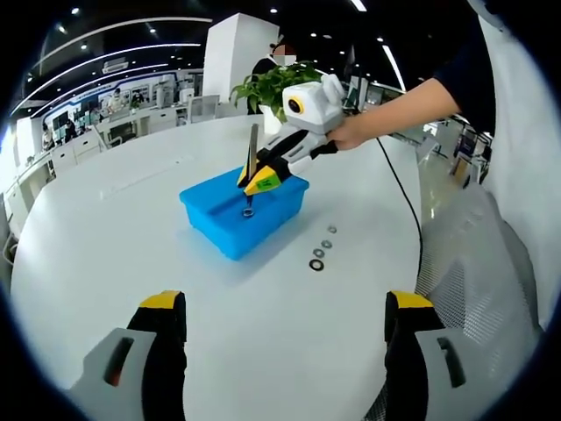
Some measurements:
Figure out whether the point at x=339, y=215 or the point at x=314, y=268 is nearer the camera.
the point at x=314, y=268
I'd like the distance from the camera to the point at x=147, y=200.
about 0.293m
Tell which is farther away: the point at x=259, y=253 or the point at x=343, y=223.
the point at x=343, y=223
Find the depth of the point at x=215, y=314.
about 0.159m
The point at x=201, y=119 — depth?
about 2.175m
